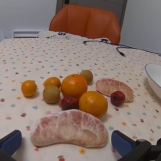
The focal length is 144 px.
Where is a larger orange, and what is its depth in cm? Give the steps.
Pixel: (74, 86)
Opposite edges: (61, 83), (87, 87)
Size in pixels = sqrt((87 - 61)**2 + (87 - 83)**2) = 26 px
Physical size ~ 4.0 cm
Depth = focal length * physical size / size in pixels = 144 * 4.0 / 26 = 22.2 cm
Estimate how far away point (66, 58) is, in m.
0.365
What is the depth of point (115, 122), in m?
0.195
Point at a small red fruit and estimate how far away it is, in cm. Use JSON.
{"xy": [117, 98], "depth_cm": 21.6}
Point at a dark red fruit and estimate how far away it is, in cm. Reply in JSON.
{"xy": [69, 102], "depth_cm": 18.8}
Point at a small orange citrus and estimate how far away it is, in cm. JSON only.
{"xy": [52, 82], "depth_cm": 22.4}
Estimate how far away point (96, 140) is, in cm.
15.4
